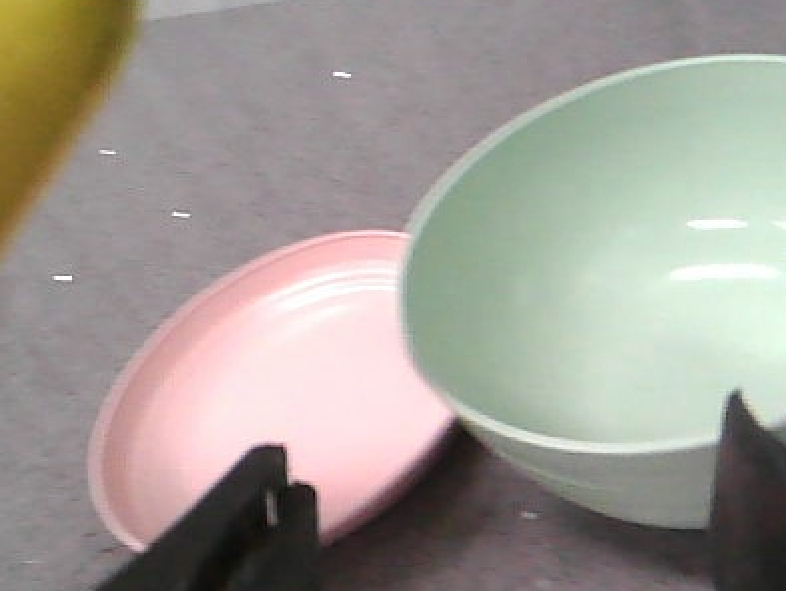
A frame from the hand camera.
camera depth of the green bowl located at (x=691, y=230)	43.1 centimetres
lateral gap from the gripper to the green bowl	Right by 8.3 centimetres
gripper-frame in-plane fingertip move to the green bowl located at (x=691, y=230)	Right by 8.3 centimetres, then down by 7.7 centimetres
